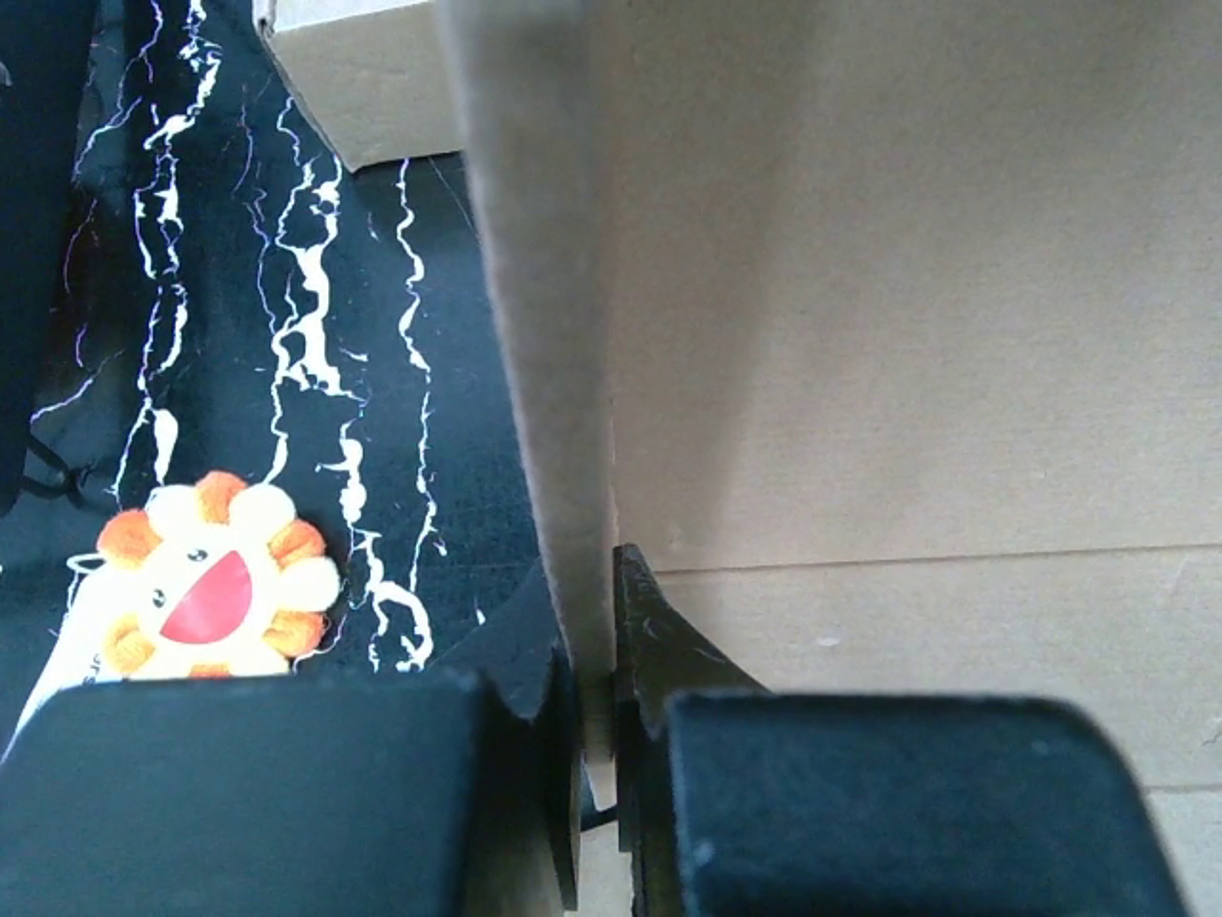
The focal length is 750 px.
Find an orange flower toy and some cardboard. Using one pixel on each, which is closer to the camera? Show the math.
Orange flower toy: pixel (222, 587), depth ≈ 21.3 cm
Cardboard: pixel (363, 67), depth ≈ 24.0 cm
Comparison: 21.3 < 24.0
Closer: orange flower toy
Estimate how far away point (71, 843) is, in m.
0.03
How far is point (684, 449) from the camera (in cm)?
17.1
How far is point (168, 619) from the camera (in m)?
0.21
